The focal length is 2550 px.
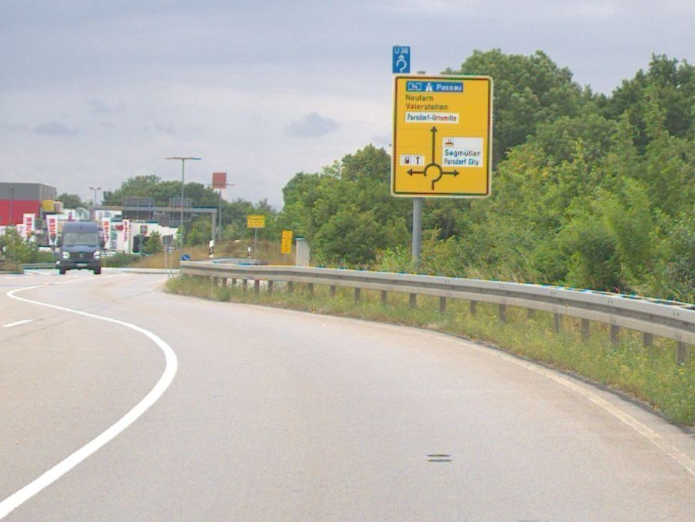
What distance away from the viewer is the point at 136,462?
1614 centimetres

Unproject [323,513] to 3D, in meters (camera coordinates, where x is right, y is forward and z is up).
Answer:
(-0.12, 13.35, -1.31)

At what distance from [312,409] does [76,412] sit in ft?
6.21

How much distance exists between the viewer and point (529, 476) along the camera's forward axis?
15.2 m

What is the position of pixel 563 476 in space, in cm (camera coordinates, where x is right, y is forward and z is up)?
(128, 1510, -127)

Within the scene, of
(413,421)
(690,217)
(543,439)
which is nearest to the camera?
(543,439)

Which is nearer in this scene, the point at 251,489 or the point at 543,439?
the point at 251,489

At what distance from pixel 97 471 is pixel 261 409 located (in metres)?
5.12

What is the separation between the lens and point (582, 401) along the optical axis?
70.5 ft

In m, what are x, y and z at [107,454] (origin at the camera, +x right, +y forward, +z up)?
(-1.56, 16.72, -1.25)

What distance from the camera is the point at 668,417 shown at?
19743mm

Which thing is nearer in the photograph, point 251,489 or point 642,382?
point 251,489

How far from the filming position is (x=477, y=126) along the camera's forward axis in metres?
58.8

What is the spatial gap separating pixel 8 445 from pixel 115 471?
2150 millimetres

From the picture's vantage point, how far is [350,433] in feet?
59.5

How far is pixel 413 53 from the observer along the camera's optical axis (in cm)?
6106

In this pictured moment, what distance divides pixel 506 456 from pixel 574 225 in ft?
118

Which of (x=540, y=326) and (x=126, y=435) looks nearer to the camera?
(x=126, y=435)

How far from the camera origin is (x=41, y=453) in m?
17.0

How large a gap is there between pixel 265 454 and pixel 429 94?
139ft

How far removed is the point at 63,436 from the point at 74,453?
1458 millimetres

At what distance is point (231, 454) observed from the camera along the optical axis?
16.8 metres

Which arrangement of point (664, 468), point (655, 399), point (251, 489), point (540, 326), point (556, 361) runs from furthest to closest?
point (540, 326) > point (556, 361) > point (655, 399) > point (664, 468) > point (251, 489)
